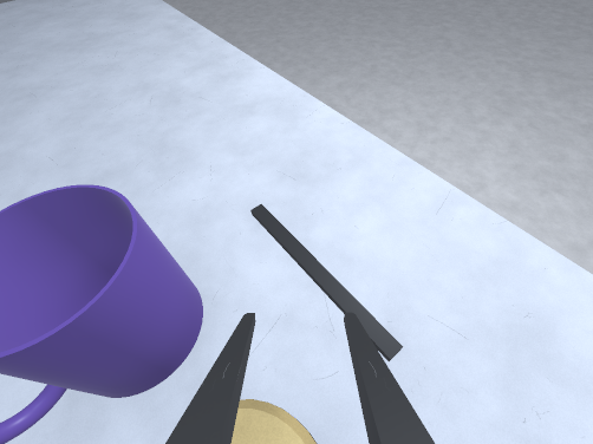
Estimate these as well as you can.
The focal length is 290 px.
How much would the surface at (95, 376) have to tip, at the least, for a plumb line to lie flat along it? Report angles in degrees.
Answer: around 0 degrees
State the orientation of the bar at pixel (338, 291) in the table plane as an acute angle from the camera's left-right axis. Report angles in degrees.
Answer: around 52 degrees
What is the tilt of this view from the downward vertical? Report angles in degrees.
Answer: around 38 degrees
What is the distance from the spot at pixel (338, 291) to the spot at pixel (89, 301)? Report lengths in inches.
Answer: around 6.8 inches
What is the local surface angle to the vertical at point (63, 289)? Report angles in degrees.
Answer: around 0 degrees
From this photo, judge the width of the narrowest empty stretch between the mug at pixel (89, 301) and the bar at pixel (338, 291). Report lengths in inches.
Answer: around 2.7 inches
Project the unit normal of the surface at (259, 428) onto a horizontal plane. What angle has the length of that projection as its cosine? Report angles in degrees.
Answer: around 90 degrees
